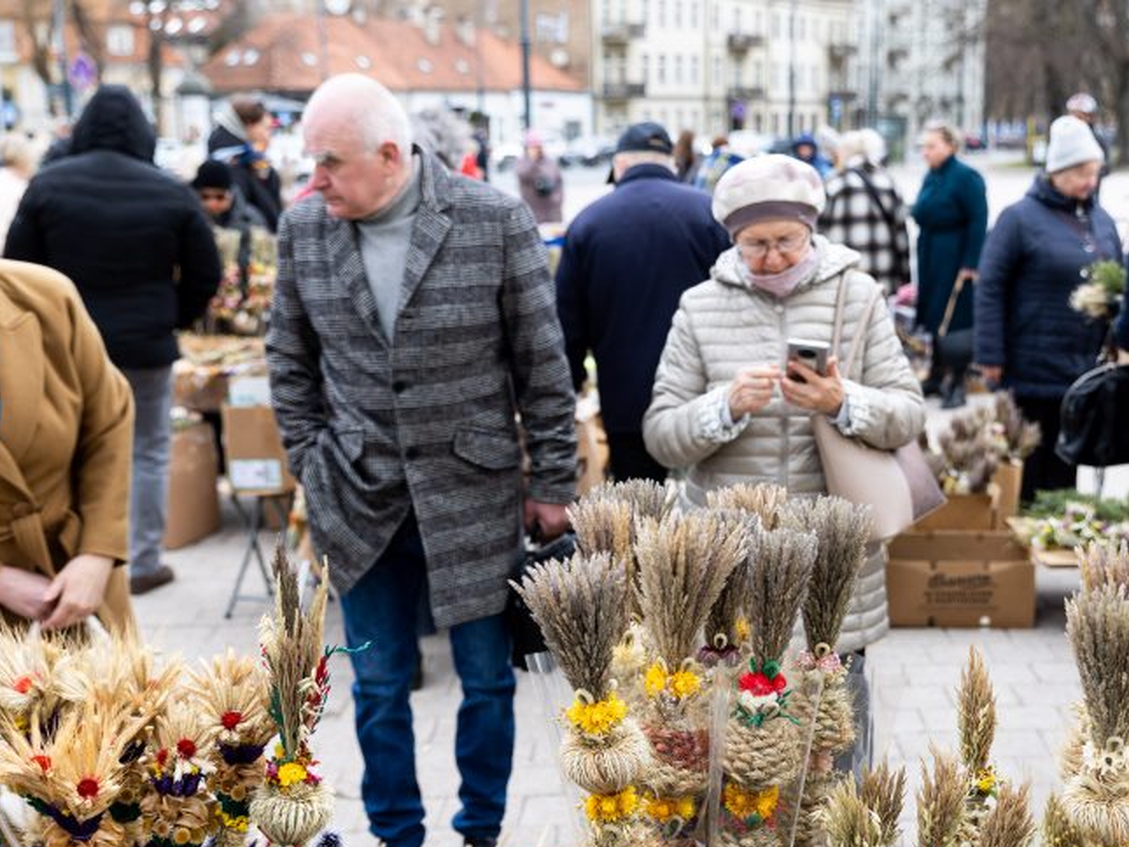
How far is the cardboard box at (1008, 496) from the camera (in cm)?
584.8
